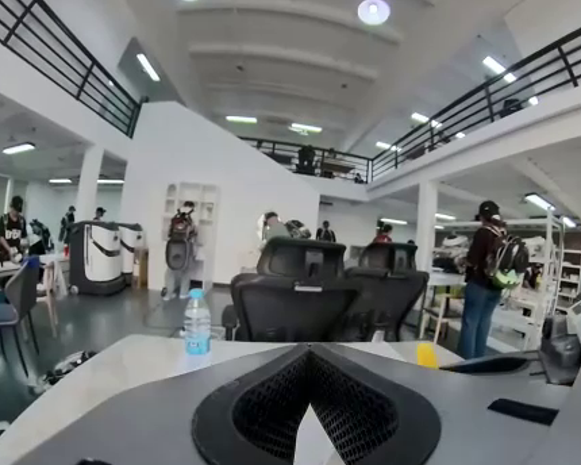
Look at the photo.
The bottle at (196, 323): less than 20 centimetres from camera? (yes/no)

No.

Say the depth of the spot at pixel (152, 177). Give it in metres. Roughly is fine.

3.27 metres.

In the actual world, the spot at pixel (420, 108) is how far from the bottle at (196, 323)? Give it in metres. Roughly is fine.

6.60 metres.

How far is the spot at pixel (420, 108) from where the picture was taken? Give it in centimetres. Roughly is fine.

453 centimetres.

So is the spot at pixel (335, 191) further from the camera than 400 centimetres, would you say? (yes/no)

Yes.

